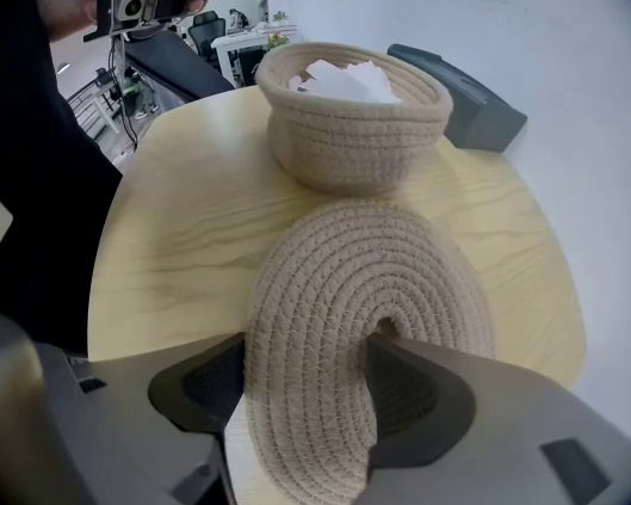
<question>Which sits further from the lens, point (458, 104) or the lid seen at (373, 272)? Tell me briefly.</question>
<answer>For the lid seen at (373, 272) versus point (458, 104), the deeper object is point (458, 104).</answer>
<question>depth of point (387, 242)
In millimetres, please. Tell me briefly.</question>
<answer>The distance from the camera to point (387, 242) is 105 millimetres.</answer>
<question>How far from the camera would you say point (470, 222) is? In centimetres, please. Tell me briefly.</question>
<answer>The range from the camera to point (470, 222) is 15.0 centimetres.</answer>
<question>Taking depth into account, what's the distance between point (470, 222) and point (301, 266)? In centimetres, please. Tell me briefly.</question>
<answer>Between point (470, 222) and point (301, 266), the distance is 17.8 centimetres.</answer>
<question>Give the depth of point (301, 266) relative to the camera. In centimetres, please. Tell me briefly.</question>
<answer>Point (301, 266) has a depth from the camera of 10.0 centimetres.</answer>
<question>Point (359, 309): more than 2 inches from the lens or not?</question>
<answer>Yes.</answer>
